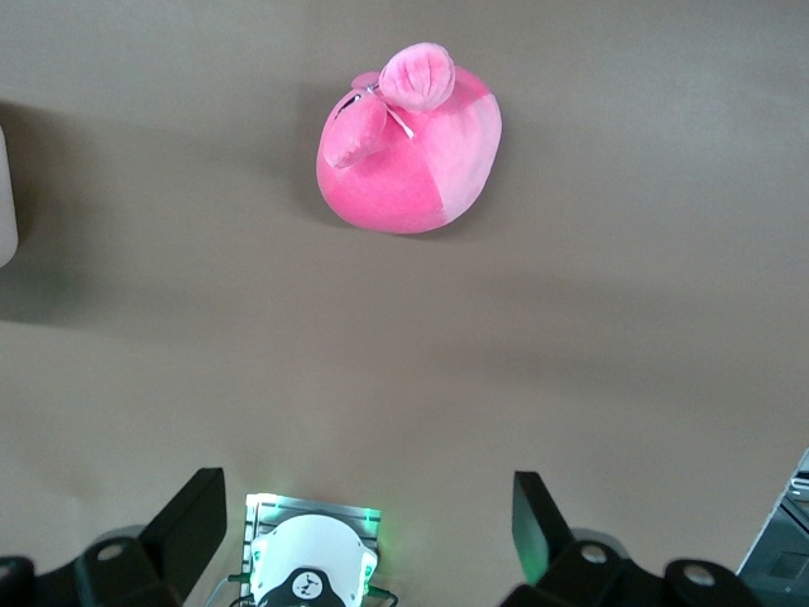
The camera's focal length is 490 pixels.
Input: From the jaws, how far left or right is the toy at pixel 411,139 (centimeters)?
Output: 1.6 cm to the right
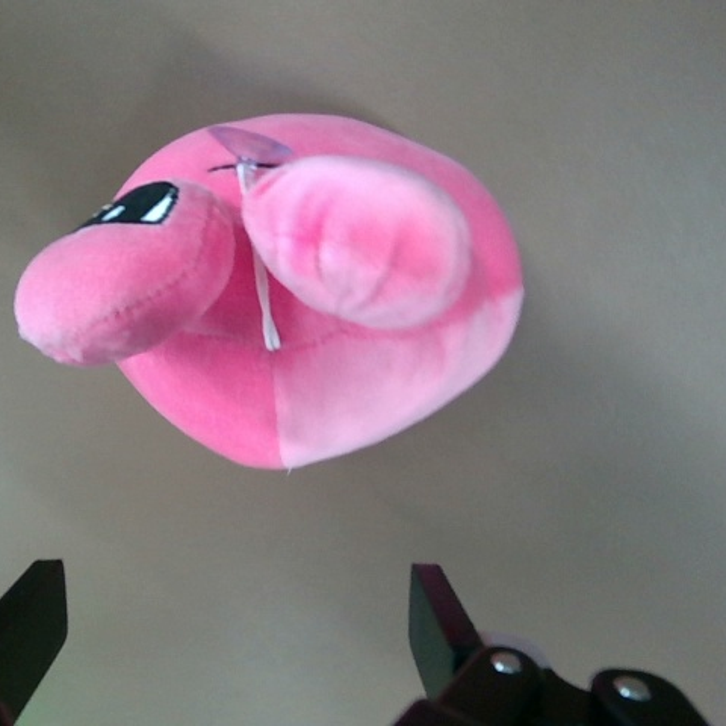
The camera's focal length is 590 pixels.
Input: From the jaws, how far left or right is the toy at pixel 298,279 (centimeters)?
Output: 1.4 cm to the right
